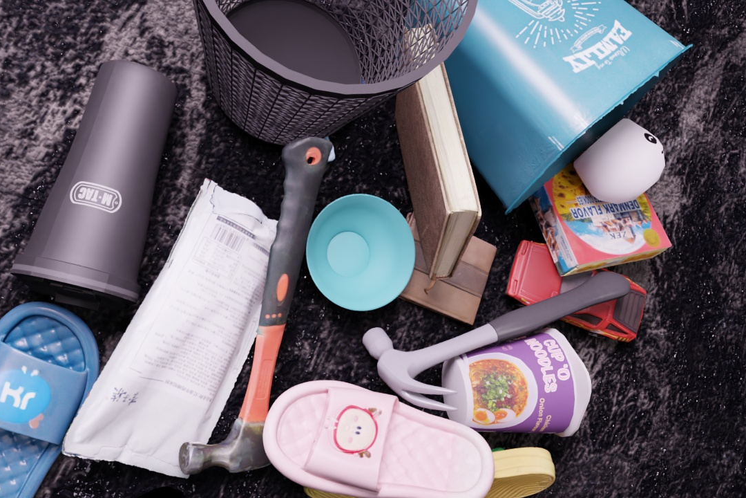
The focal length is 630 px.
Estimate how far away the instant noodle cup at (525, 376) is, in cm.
70.1
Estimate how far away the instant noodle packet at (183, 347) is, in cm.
61.0
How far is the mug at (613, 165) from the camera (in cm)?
73.4
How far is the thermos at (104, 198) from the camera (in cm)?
57.7
